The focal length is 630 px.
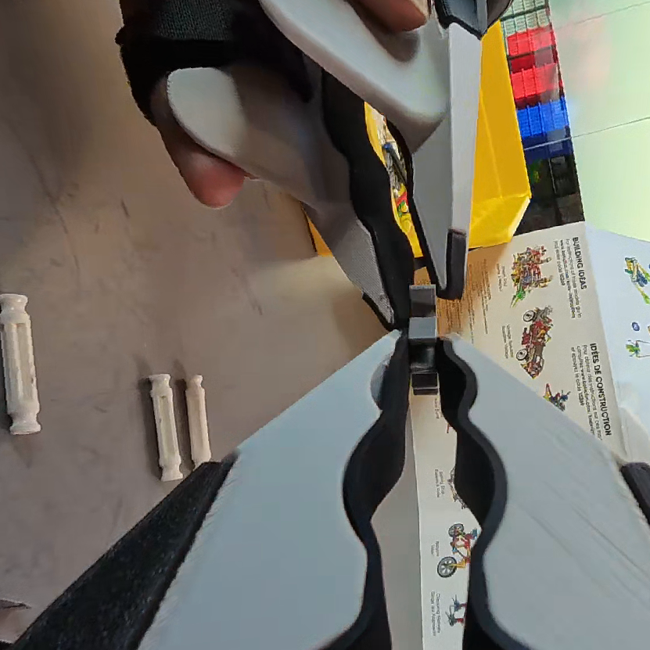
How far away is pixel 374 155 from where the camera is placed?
0.615 feet

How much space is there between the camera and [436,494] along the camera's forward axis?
42.0 centimetres

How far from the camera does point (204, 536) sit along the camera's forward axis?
8.4 cm

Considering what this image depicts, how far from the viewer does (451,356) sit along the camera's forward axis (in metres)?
0.123

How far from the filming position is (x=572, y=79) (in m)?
4.649

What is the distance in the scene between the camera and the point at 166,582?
3.06 inches

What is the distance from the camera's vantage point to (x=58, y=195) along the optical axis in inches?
7.68

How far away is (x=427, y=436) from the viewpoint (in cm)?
43.8

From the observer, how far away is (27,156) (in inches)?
7.42
